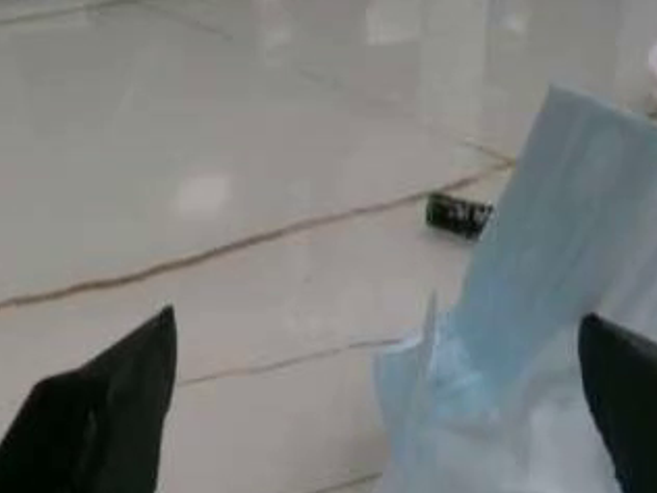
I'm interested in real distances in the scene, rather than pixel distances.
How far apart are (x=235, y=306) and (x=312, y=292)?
2.6cm

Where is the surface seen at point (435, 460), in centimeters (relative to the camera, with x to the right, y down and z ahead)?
(2.6, 4.0, 16.3)

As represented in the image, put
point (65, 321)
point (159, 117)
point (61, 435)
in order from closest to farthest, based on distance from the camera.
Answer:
point (61, 435) < point (65, 321) < point (159, 117)

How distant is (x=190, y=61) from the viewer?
1.265 ft

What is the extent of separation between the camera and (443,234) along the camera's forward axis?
0.806 ft

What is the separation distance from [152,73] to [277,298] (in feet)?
0.623

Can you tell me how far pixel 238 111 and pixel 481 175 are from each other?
122 mm

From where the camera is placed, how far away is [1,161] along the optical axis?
1.008 feet

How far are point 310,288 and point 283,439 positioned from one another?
0.184ft

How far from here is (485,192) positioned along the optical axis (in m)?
0.266

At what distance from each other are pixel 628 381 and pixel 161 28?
0.367 metres

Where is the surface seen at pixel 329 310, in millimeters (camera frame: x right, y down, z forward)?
(0, 16, 217)

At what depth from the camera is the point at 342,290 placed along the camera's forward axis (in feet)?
0.734

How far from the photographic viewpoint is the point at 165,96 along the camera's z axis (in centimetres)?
35.1

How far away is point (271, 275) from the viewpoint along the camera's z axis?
0.232 m

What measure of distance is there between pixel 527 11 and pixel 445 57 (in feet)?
0.250

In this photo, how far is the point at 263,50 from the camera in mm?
391

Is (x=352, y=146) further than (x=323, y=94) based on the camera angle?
No

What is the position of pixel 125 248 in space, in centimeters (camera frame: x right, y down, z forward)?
(-7.5, 0.1, 24.8)

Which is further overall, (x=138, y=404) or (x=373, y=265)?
(x=373, y=265)

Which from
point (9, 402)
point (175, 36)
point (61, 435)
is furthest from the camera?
point (175, 36)

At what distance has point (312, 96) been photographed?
0.339 meters

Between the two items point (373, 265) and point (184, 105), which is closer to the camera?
point (373, 265)
